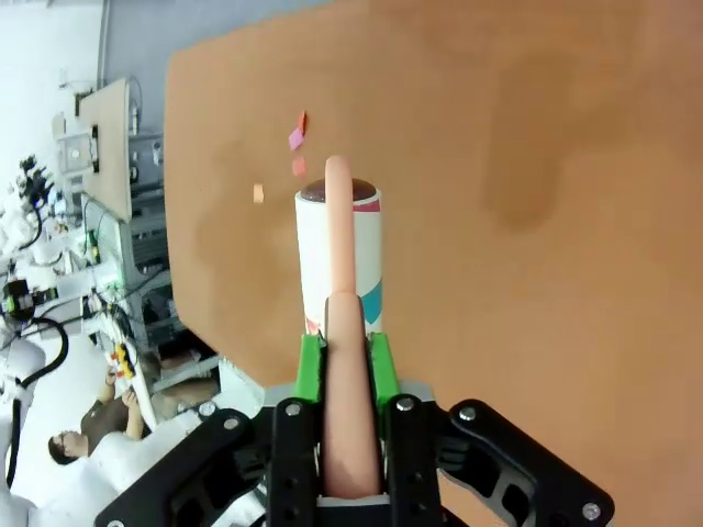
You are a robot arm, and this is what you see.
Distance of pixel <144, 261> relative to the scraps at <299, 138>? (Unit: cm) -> roughly 153.5 cm
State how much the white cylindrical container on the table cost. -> Can't tell from the photo.
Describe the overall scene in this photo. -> A black gripper with green pads holds a long, smooth, flesh-coloured object over a brown tabletop. A white cylindrical container with coloured shapes and a dark top stands on the table near a few small pink, red and orange pieces. At the left, turned sideways, is a room with robotic equipment, desks and a person.
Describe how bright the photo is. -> Brightly lit, with the left background looking washed out.
